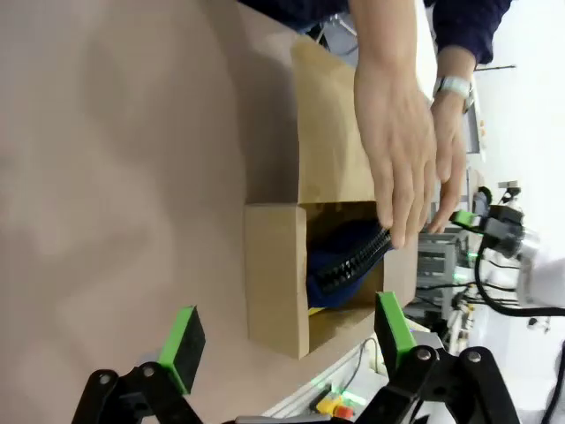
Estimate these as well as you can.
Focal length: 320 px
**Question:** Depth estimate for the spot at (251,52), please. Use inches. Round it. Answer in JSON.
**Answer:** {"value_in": 16}

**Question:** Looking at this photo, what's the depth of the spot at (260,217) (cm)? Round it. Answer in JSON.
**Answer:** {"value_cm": 37}

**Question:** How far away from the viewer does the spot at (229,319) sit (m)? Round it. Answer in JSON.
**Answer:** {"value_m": 0.38}

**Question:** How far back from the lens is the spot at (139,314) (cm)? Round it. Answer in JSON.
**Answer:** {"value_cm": 28}

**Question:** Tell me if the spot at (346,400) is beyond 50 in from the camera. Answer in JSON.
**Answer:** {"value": false}

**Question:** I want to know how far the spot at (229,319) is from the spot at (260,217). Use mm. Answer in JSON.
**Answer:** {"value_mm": 131}

